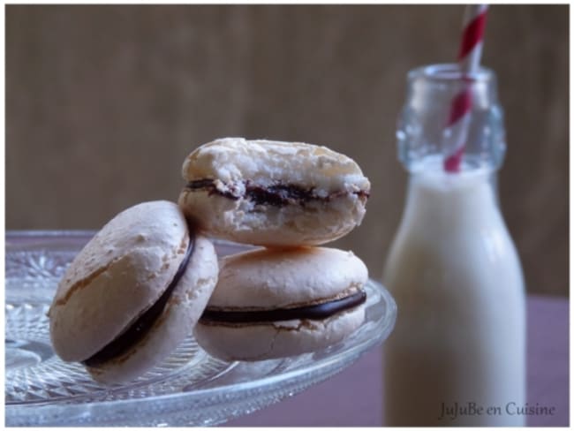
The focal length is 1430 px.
Query: Estimate how far from the lens the macaron at [272, 192] is.
Result: 41.6 cm
Query: distance camera the glass cake stand at [163, 384]
Result: 40.6 cm
Query: For this photo, is the spot at [474, 307] or the spot at [261, 167] closer to the camera?
Result: the spot at [261, 167]
